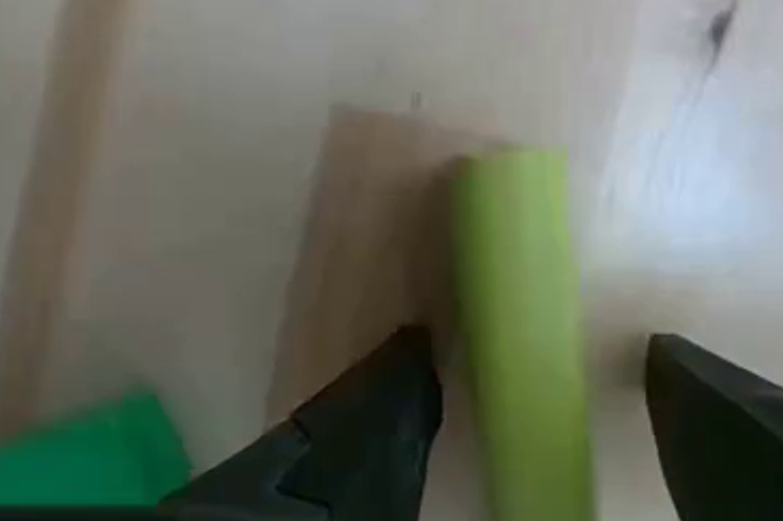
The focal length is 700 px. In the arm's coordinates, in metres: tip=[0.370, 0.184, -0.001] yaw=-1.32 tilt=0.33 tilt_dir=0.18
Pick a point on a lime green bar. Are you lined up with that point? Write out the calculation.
Lime green bar: pixel (518, 356)
Spot straight below the gripper: (544, 362)
Error right in the picture: about -0.006 m
Error up in the picture: about 0.004 m
Picture right, in the arm's axes = (cos(yaw), sin(yaw)) = (cos(-1.32), sin(-1.32)) = (0.248, -0.969)
Picture up, in the arm's axes = (-sin(yaw), cos(yaw)) = (0.969, 0.248)
Move = error right * picture right + error up * picture up = -0.006 * (0.248, -0.969) + 0.004 * (0.969, 0.248) = (0.002, 0.007) m
New position = tip + move = (0.370, 0.184) + (0.002, 0.007) = (0.372, 0.191) m
Distance to move = sqrt(0.002^2 + 0.007^2) = 0.007 m
Lined up (within 0.02 m)? 0.007 < 0.02, so yes
